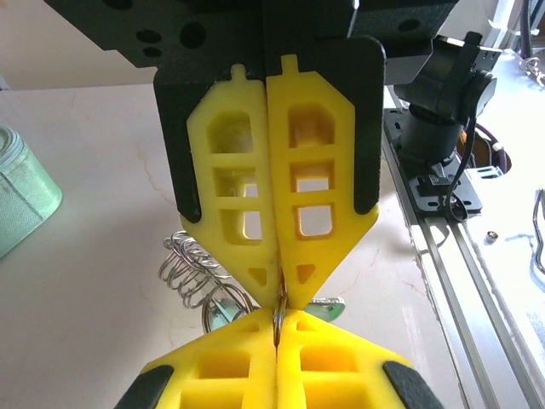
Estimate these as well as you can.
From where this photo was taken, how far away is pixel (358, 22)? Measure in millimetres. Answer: 93 millimetres
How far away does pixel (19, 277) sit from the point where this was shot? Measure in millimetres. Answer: 330 millimetres
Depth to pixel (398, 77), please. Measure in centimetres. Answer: 12.2 centimetres
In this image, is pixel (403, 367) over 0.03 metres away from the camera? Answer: yes
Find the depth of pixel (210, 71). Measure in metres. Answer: 0.075 metres
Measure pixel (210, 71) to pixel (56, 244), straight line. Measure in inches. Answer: 14.3 inches
